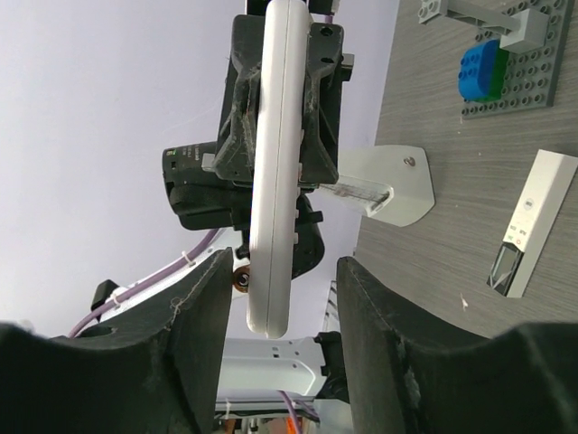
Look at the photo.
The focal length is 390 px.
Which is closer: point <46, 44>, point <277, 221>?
point <277, 221>
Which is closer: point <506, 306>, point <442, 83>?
point <506, 306>
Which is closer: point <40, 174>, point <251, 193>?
point <251, 193>
